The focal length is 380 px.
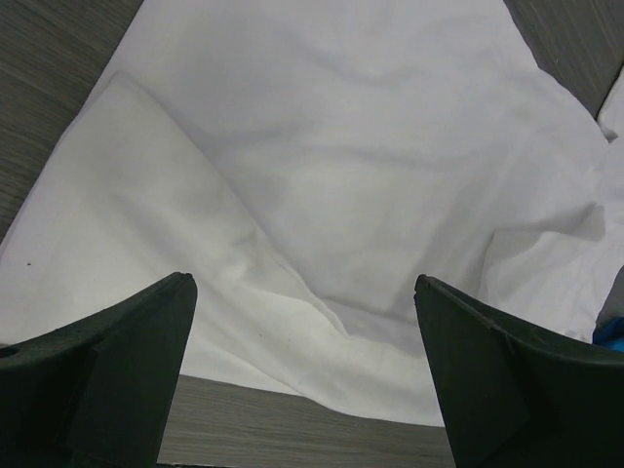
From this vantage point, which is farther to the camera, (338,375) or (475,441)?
(338,375)

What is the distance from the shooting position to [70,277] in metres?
0.206

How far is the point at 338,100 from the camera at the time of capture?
24.2 cm

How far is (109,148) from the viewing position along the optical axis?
194 millimetres

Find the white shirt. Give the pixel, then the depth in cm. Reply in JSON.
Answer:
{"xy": [341, 146], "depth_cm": 25.5}

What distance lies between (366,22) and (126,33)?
0.448 feet

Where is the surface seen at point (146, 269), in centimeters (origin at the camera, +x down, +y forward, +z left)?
(2.0, 22.5, 9.8)

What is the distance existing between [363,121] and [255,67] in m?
0.080

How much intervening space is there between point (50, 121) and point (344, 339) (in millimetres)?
252

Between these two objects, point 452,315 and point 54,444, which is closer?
point 54,444

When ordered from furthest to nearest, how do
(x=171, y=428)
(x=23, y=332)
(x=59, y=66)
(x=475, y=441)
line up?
1. (x=171, y=428)
2. (x=23, y=332)
3. (x=59, y=66)
4. (x=475, y=441)

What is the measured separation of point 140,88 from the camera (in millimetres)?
191

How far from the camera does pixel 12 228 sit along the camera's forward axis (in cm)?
18.7

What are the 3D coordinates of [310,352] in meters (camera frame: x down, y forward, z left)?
(0.094, 0.309, 0.002)

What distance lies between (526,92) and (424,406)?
0.320 meters

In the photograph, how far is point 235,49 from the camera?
205 millimetres

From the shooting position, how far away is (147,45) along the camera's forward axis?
0.187 m

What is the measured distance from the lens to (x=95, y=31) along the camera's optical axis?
175 mm
